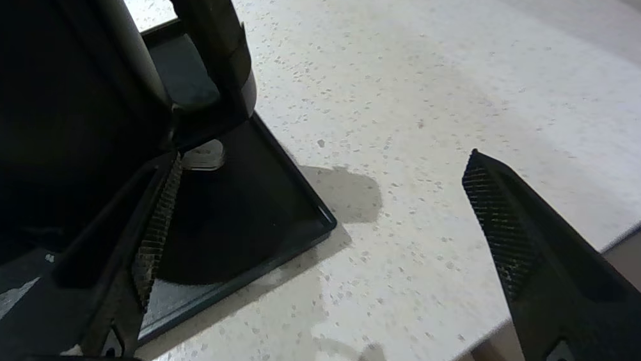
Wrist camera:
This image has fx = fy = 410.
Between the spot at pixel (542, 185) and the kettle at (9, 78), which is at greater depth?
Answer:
The spot at pixel (542, 185) sits farther back.
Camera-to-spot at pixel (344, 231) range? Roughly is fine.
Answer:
Its depth is about 27 centimeters.
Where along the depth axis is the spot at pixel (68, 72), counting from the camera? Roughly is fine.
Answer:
It's about 17 centimeters away.
